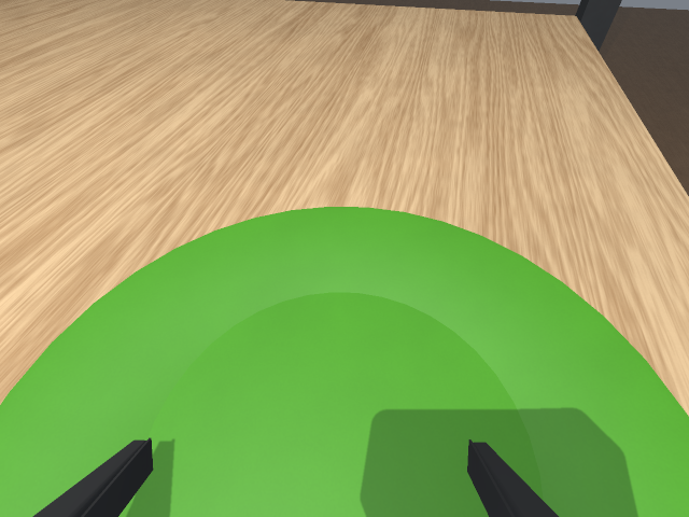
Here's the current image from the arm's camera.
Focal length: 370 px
How far must the end effector move forward until its tips are level with pixel [516, 280]? Measure in cm. Round it. 5 cm.
Would you need to slide right to line up with the plate at pixel [346, 381]? True or false? True.
how far ahead along the gripper direction is pixel [487, 222]
Measure in cm. Round it. 10 cm.
Looking at the image, how far left or right of the fingertips is pixel [487, 222]? Measure in cm. Round it. 9 cm to the right.
